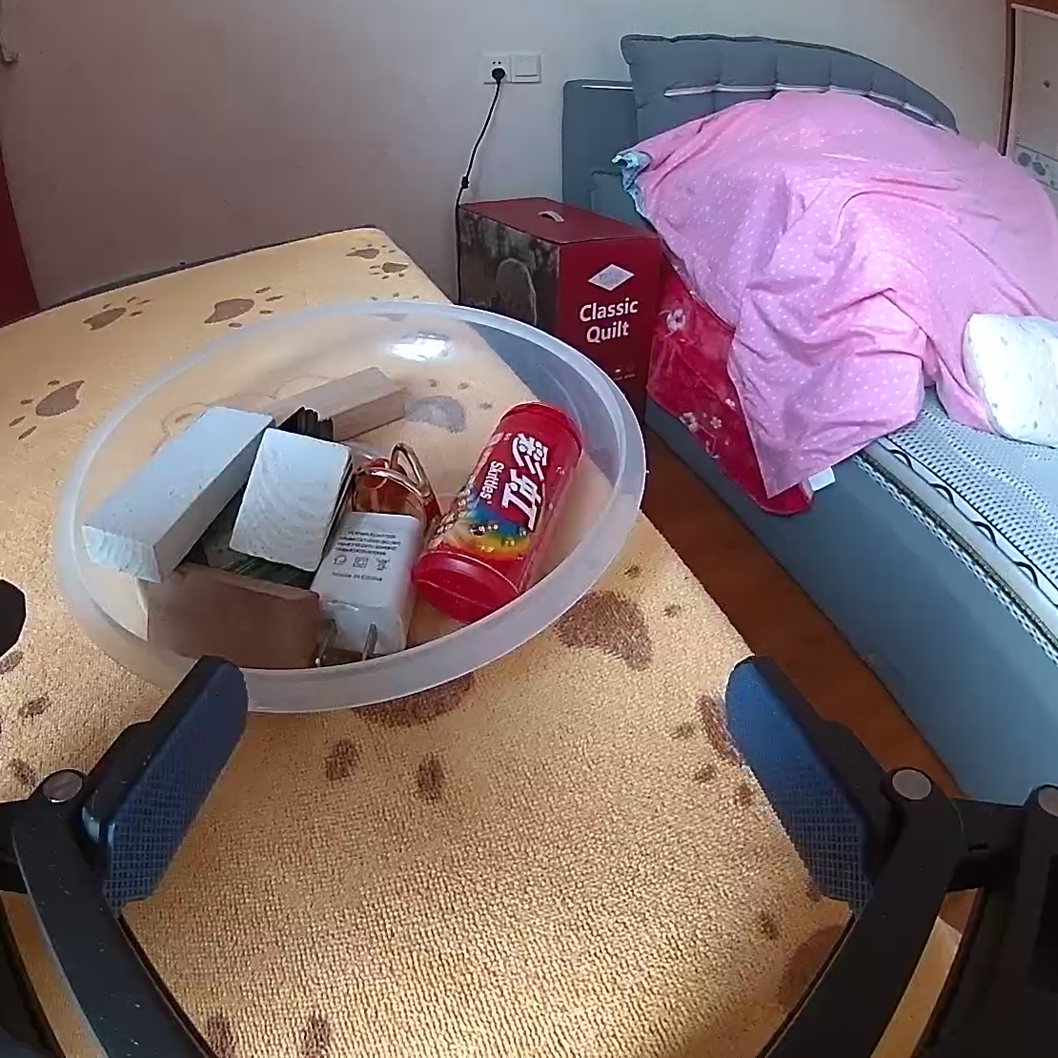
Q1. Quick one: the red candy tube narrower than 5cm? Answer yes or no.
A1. Yes

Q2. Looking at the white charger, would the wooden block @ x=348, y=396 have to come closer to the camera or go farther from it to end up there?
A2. Closer

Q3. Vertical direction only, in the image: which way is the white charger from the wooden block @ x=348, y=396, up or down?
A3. Down

